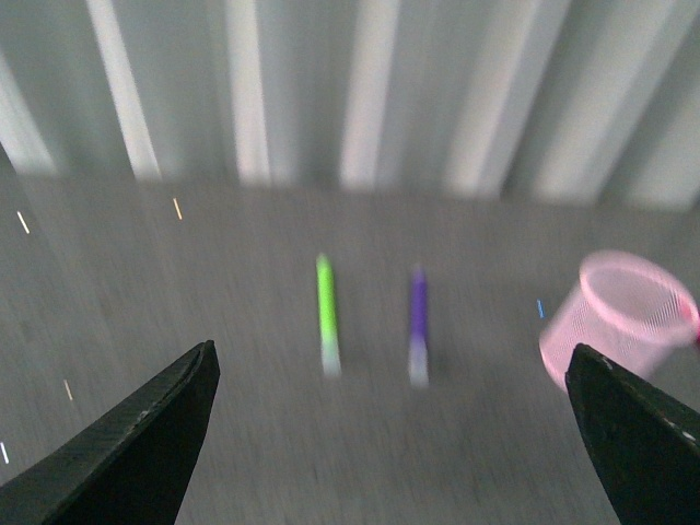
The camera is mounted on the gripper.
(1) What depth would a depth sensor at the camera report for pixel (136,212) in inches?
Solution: 21.4 inches
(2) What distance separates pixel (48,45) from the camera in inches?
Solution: 20.8 inches
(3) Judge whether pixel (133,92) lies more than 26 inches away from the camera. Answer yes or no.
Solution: No
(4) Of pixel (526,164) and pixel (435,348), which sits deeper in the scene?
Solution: Pixel (526,164)
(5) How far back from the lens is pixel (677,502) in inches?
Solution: 2.8 inches
